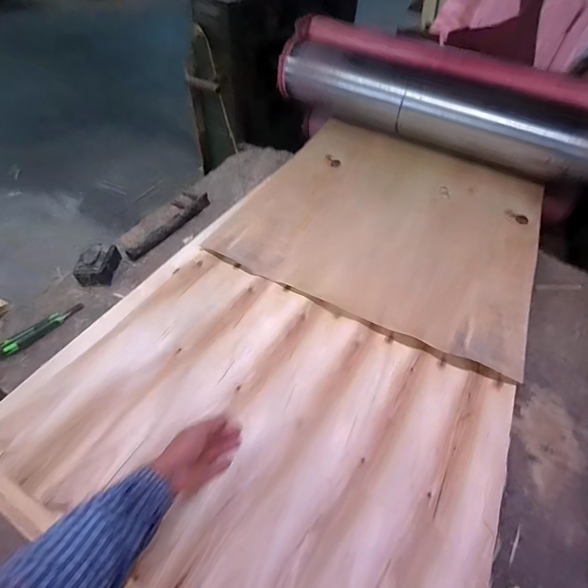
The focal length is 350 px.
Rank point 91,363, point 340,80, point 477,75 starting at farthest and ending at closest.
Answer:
point 340,80, point 477,75, point 91,363

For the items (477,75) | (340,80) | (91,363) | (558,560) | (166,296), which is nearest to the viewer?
(558,560)

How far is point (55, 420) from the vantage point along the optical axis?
0.633 meters

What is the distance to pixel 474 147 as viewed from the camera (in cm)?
110.8

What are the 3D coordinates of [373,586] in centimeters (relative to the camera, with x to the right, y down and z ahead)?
(11.2, 40.5, 50.5)

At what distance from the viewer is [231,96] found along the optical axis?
128.2 centimetres

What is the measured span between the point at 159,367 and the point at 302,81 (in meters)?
1.150

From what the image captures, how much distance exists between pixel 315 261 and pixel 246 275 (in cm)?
18.1

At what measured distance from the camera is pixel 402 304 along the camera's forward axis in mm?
841

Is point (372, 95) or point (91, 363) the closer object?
point (91, 363)

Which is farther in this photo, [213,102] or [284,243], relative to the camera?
[213,102]

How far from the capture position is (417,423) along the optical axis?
2.215ft

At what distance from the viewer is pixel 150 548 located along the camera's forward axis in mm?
546

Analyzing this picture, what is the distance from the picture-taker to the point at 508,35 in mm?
1371

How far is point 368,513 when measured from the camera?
0.572 metres

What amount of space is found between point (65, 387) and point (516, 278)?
1.014m

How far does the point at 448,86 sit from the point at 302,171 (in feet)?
1.715

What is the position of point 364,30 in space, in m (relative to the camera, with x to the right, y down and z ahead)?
(0.276, -1.033, 1.318)

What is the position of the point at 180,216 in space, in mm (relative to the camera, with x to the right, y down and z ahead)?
(-340, -238, 1058)

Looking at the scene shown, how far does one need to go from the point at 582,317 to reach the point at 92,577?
1099 millimetres

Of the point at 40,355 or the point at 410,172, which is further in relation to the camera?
the point at 410,172

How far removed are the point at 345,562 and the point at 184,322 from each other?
0.524 metres

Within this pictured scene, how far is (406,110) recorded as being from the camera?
111.1cm
